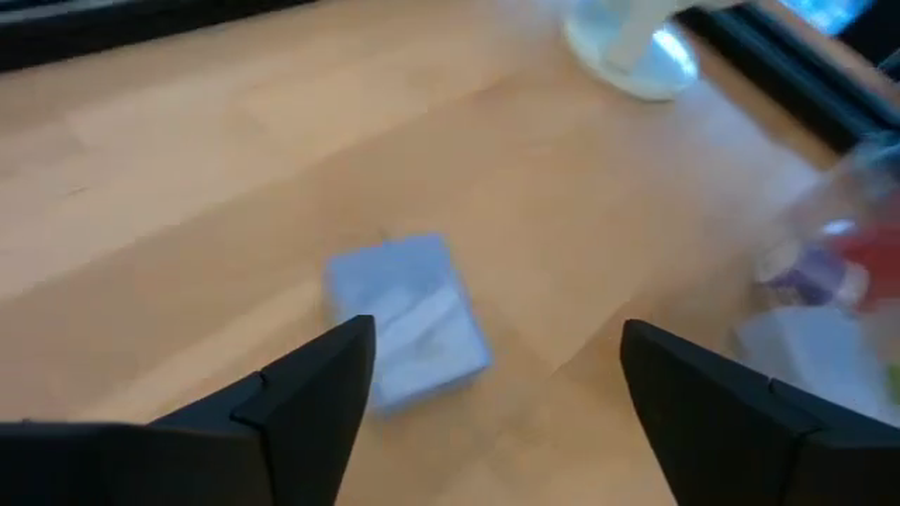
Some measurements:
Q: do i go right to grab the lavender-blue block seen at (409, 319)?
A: Nope.
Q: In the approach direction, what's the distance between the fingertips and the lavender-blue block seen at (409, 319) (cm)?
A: 4.3 cm.
